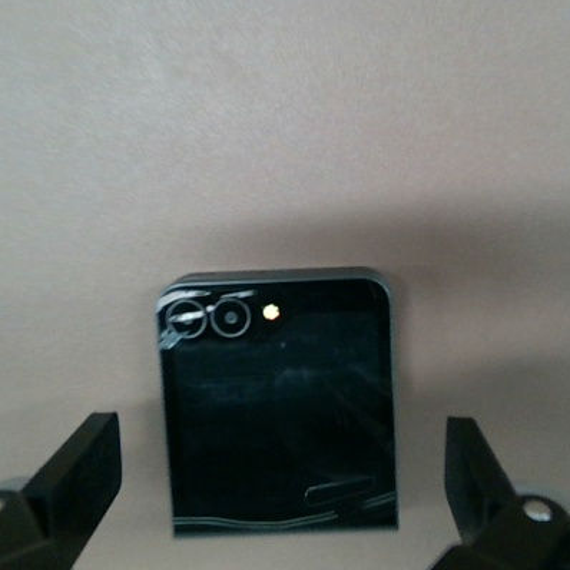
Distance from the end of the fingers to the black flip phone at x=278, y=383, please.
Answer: 14 mm
